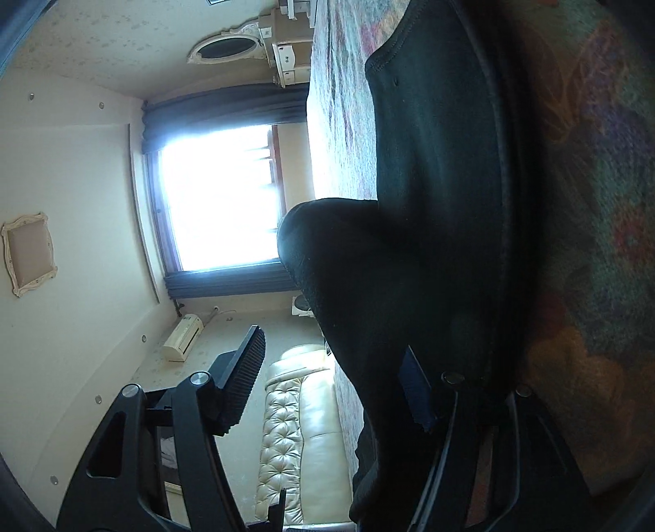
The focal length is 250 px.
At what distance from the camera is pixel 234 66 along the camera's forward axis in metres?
2.175

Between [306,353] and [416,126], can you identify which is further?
[306,353]

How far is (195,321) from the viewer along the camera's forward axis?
300.2 cm

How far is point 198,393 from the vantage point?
0.214 ft

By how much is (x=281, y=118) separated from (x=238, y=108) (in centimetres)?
56.3

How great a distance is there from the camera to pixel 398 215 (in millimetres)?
139

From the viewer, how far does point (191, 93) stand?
7.721 feet

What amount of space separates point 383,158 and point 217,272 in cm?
340.6

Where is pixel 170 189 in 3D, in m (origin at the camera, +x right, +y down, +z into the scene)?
(-2.260, -1.086, 2.966)

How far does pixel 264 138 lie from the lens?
290.4 centimetres

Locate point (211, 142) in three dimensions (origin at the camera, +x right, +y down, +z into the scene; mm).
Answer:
(-1563, -1649, 2813)

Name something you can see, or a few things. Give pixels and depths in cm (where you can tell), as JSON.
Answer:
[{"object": "window", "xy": [221, 197]}, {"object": "tufted sofa", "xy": [295, 430], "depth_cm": 141.0}]

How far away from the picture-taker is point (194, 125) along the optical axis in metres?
2.489

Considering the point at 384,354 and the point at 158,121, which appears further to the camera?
the point at 158,121

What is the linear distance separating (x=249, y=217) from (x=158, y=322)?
2018 mm

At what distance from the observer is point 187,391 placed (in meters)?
0.064

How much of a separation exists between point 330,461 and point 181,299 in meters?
3.295

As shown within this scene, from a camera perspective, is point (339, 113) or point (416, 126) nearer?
point (416, 126)
